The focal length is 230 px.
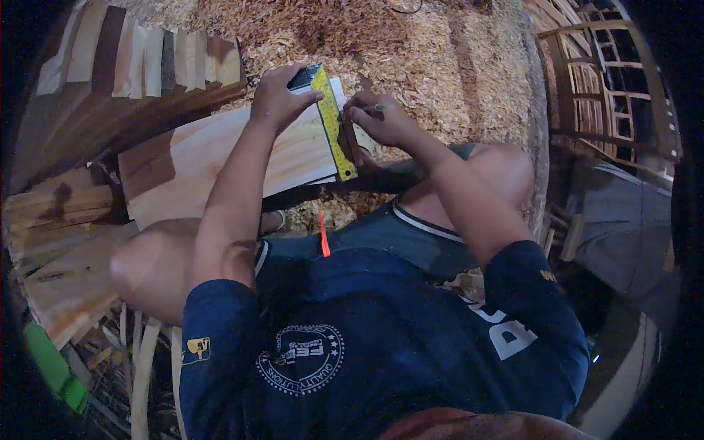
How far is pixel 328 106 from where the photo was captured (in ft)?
1.367

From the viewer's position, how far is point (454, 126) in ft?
2.139

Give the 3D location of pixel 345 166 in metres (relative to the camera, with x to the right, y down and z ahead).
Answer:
(-0.003, -0.096, 0.458)

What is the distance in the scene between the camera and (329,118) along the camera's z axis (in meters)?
0.425

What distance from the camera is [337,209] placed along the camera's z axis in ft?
2.129

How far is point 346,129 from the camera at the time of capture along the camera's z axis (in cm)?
43.6

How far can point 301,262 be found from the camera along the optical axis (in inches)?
14.14

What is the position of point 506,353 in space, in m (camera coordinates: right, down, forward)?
(0.139, 0.122, 0.129)

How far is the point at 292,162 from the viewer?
442mm

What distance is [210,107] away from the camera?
54.2 centimetres

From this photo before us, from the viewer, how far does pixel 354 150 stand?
45.4cm
